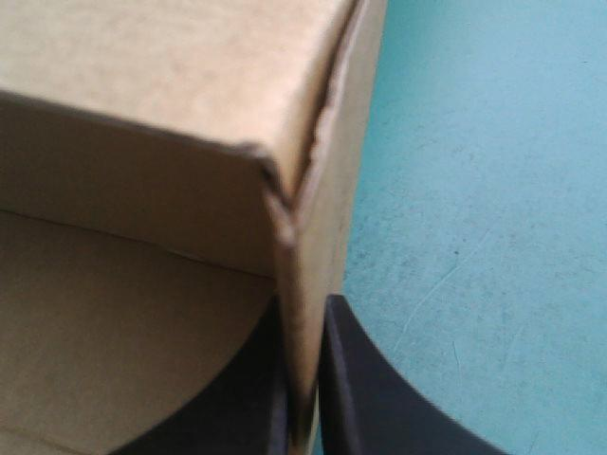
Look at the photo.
- which one is more distant pixel <234, 386> or pixel <570, 373>
- pixel <570, 373>
- Check whether the distance from the camera to pixel <579, 184> is below 5 inches.
- no
- Can you tell how much farther the camera is from pixel <365, 322> than from pixel <417, 442>, in inches?
- 7 inches
- I want to know how far pixel <392, 209> is from the camera. Measure in inches.
- 11 inches
- Please tell me the depth of pixel <453, 167> as seen from the camera. Measure in inches.
- 12 inches
